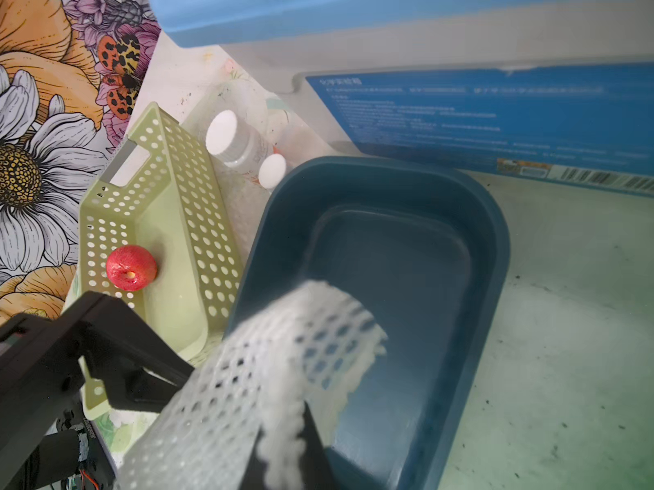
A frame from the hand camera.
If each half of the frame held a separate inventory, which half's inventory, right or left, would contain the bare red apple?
left
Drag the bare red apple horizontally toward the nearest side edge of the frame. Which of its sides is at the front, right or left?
left
